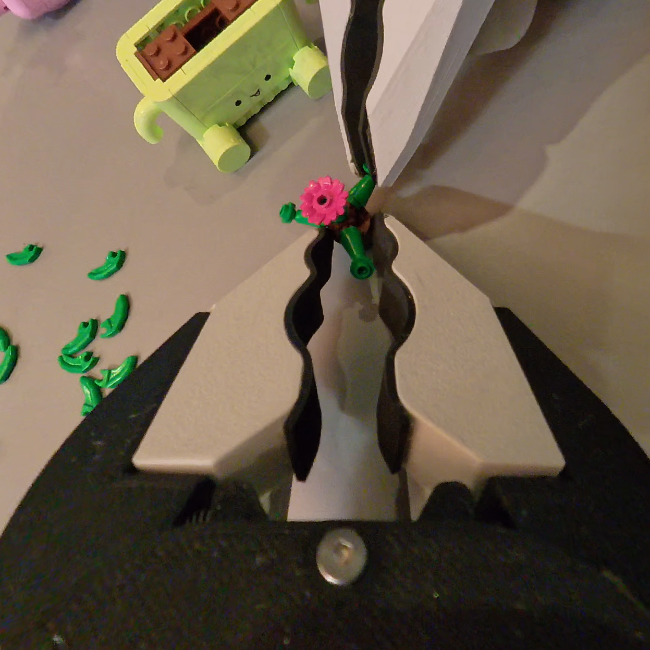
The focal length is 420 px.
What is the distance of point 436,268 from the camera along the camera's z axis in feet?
0.35

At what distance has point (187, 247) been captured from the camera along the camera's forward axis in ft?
0.59

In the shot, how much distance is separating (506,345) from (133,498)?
0.230 feet

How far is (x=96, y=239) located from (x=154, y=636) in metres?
0.18

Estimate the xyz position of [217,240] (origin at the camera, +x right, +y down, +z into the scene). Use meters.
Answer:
(-0.045, -0.037, 0.176)

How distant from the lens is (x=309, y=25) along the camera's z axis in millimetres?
175

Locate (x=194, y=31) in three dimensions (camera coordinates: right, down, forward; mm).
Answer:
(-50, -114, 150)

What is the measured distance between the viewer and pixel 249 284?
104 mm

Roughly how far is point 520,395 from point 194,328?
66mm

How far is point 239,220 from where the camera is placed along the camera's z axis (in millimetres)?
174

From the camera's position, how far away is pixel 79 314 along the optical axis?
7.61 inches

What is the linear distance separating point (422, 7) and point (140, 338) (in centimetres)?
15.7

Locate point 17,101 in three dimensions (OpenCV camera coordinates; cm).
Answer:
(-16.9, -12.5, 22.8)

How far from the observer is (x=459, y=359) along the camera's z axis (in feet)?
0.27

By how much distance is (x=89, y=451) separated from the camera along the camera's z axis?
0.234ft

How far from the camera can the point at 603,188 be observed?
130mm

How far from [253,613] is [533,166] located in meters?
0.15
